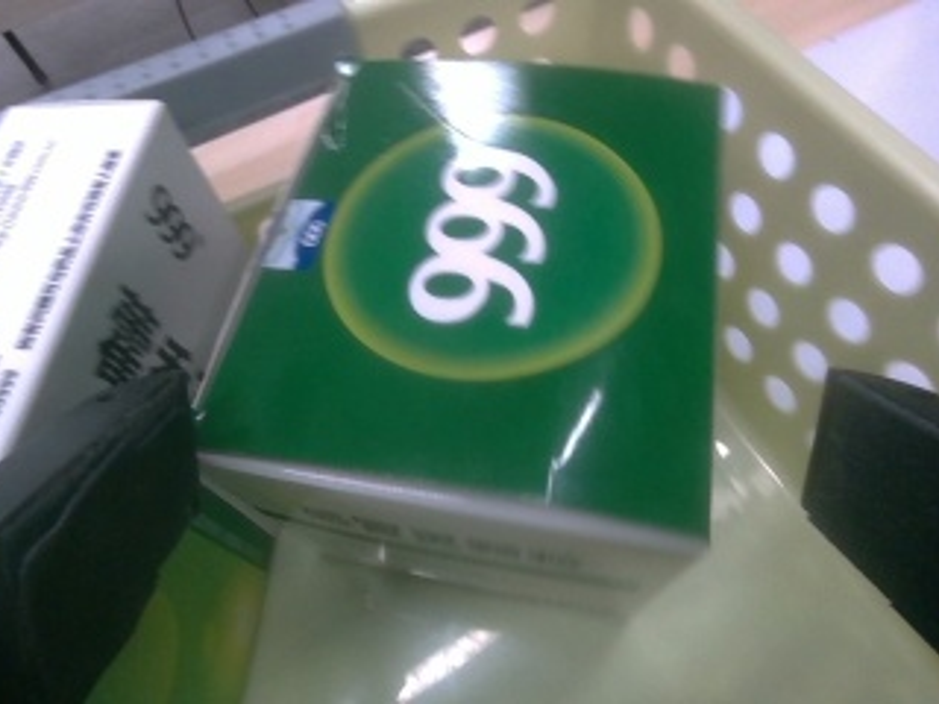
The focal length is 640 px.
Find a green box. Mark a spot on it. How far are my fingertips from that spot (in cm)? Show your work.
Where the fingertips would meet: pixel (491, 394), depth: about 11.4 cm
Green box: pixel (456, 403), depth: about 9.0 cm
Forward = object depth - fingertip depth = 9.0 - 11.4 = -2.4 cm
Right of the fingertips: about -0.7 cm
Down from the fingertips: about 0.0 cm
Distance = sqrt(forward^2 + right^2 + down^2) = sqrt((-2.4)^2 + (-0.7)^2 + 0.0^2) = 2.5 cm
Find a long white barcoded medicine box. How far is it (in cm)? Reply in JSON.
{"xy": [80, 268], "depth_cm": 8.8}
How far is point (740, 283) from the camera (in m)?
0.14
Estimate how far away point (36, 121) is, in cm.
10.5
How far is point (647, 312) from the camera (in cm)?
9.4
